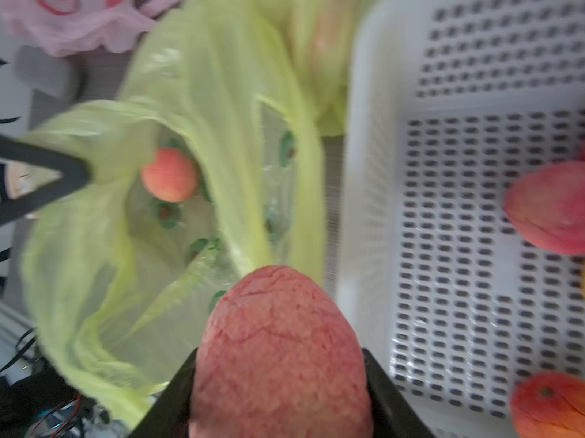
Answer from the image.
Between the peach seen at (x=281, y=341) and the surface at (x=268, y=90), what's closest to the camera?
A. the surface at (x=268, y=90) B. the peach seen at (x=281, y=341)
B. the peach seen at (x=281, y=341)
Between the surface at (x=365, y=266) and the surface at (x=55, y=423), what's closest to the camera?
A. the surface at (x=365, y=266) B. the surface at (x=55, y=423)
A. the surface at (x=365, y=266)
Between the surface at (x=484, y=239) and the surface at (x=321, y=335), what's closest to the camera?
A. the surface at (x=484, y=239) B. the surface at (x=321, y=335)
B. the surface at (x=321, y=335)
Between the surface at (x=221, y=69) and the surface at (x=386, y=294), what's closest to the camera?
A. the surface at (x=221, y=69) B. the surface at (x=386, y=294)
A. the surface at (x=221, y=69)
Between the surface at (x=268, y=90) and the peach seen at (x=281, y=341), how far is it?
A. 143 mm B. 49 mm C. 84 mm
A. 143 mm
